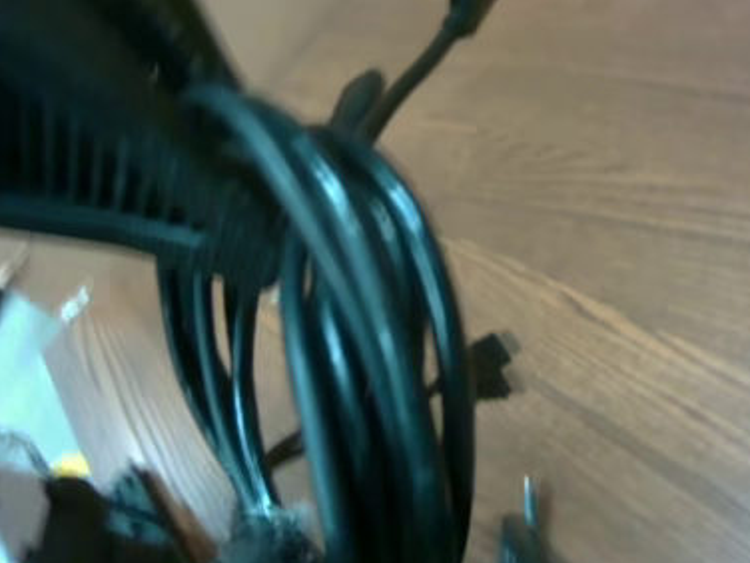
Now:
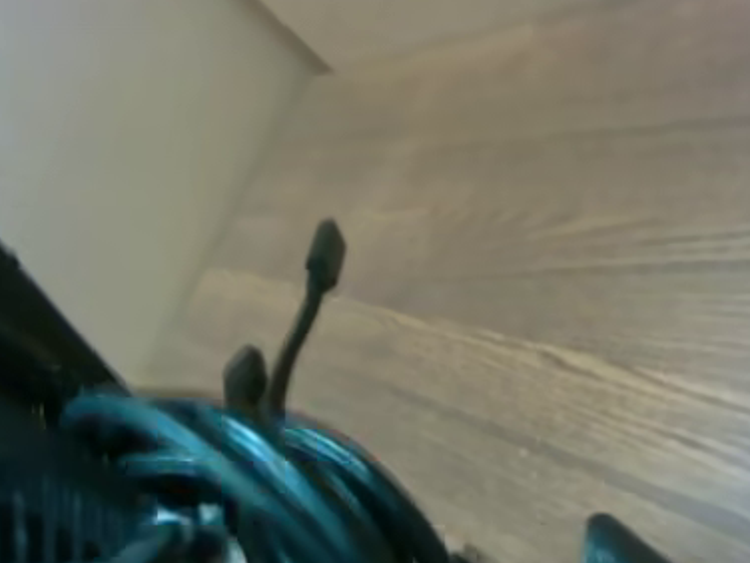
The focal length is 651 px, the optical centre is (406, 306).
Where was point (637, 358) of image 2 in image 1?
[661, 321]
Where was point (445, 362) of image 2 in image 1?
[461, 282]
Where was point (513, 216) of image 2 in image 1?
[566, 153]
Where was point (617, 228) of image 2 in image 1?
[672, 190]
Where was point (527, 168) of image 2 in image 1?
[592, 108]
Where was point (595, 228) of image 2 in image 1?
[649, 184]
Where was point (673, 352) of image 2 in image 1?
[700, 324]
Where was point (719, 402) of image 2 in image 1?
[734, 382]
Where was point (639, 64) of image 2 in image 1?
[738, 29]
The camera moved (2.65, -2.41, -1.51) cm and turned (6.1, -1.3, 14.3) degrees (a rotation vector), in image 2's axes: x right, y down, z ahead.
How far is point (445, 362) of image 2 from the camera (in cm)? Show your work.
Match in image 1: (461, 282)
Lens distortion: small
Corrected for the turn = (461, 282) rotated by (-6.1, 1.3, -14.3) degrees = (477, 336)
Disparity in x = 477 - 445 = 32 px
Pixels from centre = 477 - 406 = 71 px
Depth = (focal length * move right - pixels from centre * move ahead) / disparity = (651 * 2.65 - 71 * (-1.51)) / 32 = (1725.15 - (-107.21)) / 32 = 1832.36 / 32 = 57.3 cm
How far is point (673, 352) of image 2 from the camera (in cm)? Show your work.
Match in image 1: (700, 324)
Lens distortion: small
Corrected for the turn = (700, 324) rotated by (-6.1, 1.3, -14.3) degrees = (723, 317)
Disparity in x = 723 - 673 = 50 px
Pixels from centre = 723 - 406 = 317 px
Depth = (focal length * move right - pixels from centre * move ahead) / disparity = (651 * 2.65 - 317 * (-1.51)) / 50 = (1725.15 - (-478.67)) / 50 = 2203.82 / 50 = 44.1 cm
